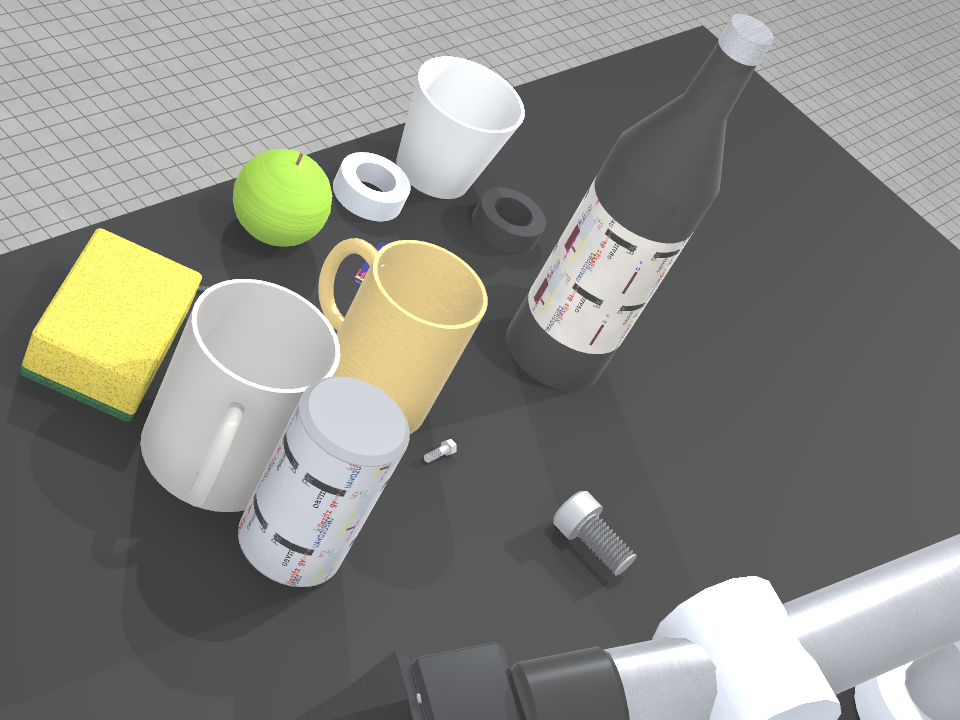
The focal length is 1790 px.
Input: Which is at a greater distance from the camera, the surface at (830, 554) or the sponge near (110, 325)?
Output: The surface at (830, 554)
Input: How long would a straight line from the mug near (228, 408) to the surface at (830, 554) be? A rough figure will do.
Output: Around 19 inches
Input: What's the camera's distance to the bottle near (633, 222)? A rough figure will do.
Output: Around 46 inches
Input: Please tell me the depth of the mug near (228, 408) as seen from the camera. A rough figure will do.
Output: Around 40 inches
Input: Tell me if the surface at (370, 341) is beyond 70 inches from the camera.
Output: No
Input: Give me the direct distance from the surface at (160, 471) to the sponge near (110, 325). A rough figure will do.
Output: Around 4 inches
Input: From the camera, how far is the surface at (775, 102)? A rough figure will do.
Output: Around 67 inches
Input: From where this photo was taken, how far away is the surface at (160, 471)? A rough figure will do.
Output: Around 42 inches
